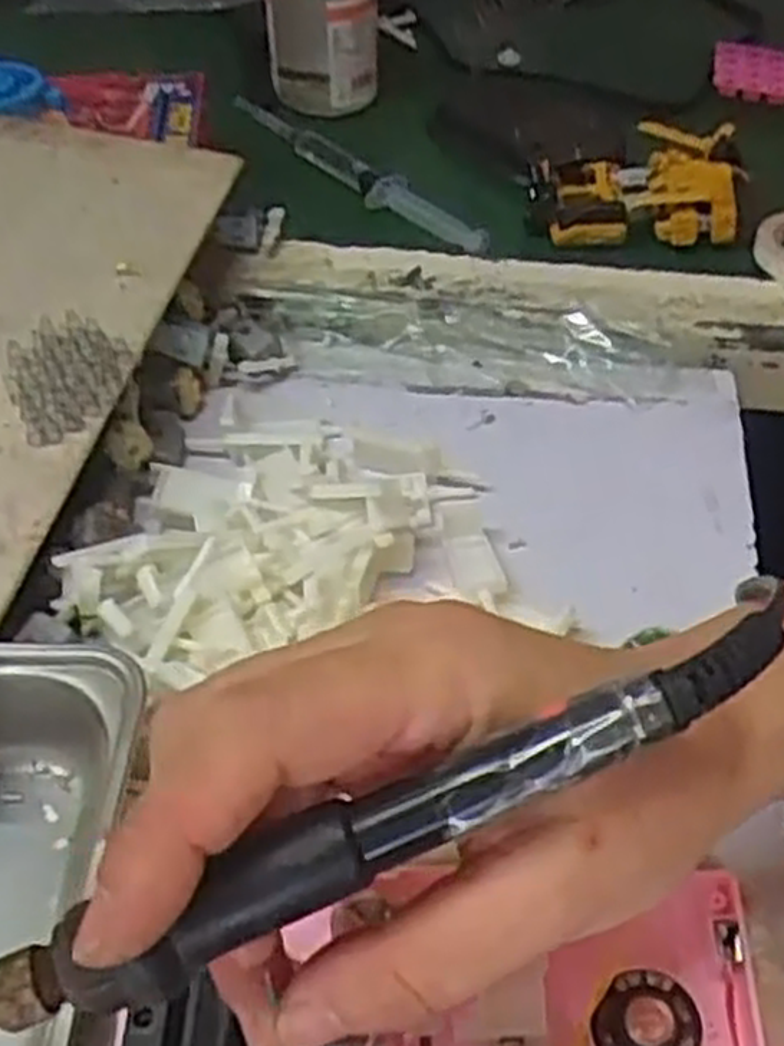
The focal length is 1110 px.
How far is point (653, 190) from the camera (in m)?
0.563
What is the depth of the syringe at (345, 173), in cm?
59.7
